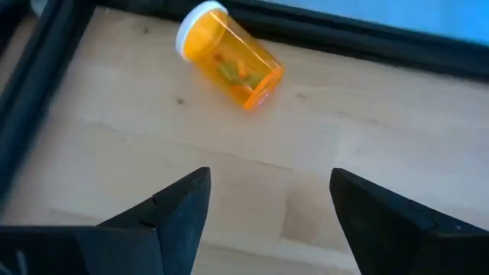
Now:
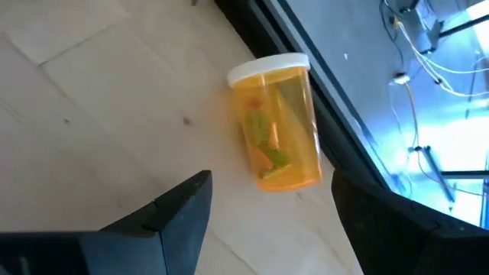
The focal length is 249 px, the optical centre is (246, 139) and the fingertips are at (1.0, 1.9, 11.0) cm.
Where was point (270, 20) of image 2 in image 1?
out of view
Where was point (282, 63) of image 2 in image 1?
[194, 17]
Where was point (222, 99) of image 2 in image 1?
[197, 70]
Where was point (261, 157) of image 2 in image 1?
[240, 89]
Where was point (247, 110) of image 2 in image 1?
[214, 65]
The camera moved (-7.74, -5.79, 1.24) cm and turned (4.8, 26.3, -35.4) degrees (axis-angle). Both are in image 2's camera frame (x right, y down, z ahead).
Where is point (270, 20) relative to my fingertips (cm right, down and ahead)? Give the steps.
In image 1: out of view, so can't triangulate
Depth by eye ≈ 15.7 cm
Right of the camera = (x - centre x) * depth / focal length = (270 - 246) * 15.7 / 249 = 1.5 cm
Down from the camera = (y - centre y) * depth / focal length = (20 - 139) * 15.7 / 249 = -7.5 cm
Offset = (right, down, depth) - fingertips = (1.5, -7.5, 15.7) - (1.0, 1.9, 11.0) = (0.5, -9.4, 4.7) cm
Between the fingers? no
